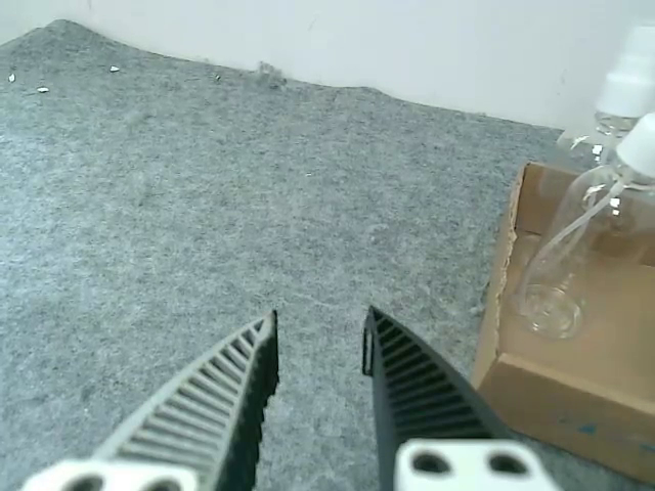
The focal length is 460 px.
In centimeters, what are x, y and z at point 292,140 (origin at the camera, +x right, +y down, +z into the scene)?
(-2.8, -8.7, 37.9)

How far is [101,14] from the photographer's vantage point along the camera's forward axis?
46.6cm

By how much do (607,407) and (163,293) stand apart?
22.1 centimetres

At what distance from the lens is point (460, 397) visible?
0.090 metres

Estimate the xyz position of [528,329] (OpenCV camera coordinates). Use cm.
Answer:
(11.4, 4.7, 26.0)

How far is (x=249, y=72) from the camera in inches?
17.97

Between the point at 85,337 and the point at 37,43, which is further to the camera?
the point at 37,43

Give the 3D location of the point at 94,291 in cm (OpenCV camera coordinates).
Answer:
(-13.0, 2.5, 26.2)

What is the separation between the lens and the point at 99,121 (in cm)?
38.1

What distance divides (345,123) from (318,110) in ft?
0.101

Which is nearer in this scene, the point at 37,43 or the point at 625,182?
the point at 625,182

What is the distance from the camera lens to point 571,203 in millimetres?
214

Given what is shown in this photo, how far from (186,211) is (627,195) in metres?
0.250

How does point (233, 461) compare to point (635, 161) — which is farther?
point (635, 161)

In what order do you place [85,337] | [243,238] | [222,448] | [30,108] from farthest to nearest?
[30,108]
[243,238]
[85,337]
[222,448]

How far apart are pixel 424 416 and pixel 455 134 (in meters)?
0.352

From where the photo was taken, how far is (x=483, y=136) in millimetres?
400

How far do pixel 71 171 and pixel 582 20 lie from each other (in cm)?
40.2

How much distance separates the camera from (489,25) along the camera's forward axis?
0.377m

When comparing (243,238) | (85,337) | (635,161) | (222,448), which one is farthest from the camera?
(243,238)

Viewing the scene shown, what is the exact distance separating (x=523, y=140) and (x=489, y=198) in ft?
0.312

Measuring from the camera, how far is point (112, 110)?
1.290 feet

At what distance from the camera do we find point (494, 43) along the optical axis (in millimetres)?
385
